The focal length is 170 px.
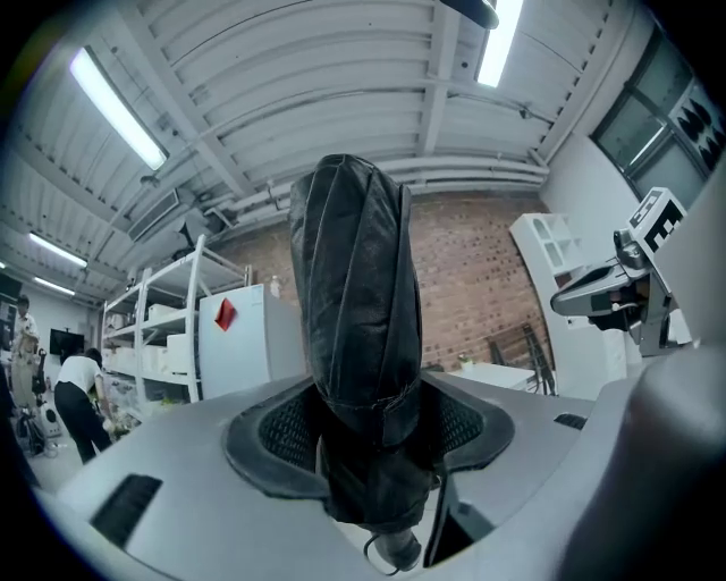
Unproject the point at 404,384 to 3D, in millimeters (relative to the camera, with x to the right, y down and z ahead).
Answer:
(19, 48, 80)

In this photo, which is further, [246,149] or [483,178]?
[483,178]

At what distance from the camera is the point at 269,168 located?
4.531 feet

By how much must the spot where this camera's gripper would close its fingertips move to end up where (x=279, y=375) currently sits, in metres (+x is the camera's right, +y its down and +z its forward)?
(-0.486, 0.417, 0.723)

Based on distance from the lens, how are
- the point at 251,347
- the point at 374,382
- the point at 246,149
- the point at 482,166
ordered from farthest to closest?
the point at 482,166 > the point at 246,149 > the point at 251,347 > the point at 374,382

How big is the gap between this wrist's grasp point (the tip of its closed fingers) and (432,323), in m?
1.337

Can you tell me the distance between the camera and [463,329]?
128.5 centimetres

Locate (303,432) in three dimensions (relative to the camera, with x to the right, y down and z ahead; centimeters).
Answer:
(-3.3, 7.6, 7.3)

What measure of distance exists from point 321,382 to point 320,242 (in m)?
0.069

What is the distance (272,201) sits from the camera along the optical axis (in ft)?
4.655

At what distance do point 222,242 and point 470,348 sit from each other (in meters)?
2.835

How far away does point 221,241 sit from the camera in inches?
66.89

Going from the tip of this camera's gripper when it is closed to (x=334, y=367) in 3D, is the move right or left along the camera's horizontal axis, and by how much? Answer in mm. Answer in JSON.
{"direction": "left", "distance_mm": 23}

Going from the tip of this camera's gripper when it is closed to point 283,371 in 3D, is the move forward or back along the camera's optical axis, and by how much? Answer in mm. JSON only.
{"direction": "forward", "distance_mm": 763}

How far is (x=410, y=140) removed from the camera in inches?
54.41

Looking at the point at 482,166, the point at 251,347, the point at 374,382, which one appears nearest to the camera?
the point at 374,382

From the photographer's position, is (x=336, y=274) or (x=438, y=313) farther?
(x=438, y=313)

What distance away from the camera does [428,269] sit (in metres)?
1.439

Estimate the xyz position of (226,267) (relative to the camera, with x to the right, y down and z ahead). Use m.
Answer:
(-1.167, -0.190, 1.195)

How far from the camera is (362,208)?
0.263ft

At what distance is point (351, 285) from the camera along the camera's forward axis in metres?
0.076

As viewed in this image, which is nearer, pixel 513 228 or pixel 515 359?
pixel 515 359

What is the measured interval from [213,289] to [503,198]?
3.408m

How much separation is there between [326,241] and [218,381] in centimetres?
114.6

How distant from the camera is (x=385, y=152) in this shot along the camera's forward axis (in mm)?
1493

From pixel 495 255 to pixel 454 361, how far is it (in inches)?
42.44

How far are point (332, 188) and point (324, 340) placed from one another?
7.2cm
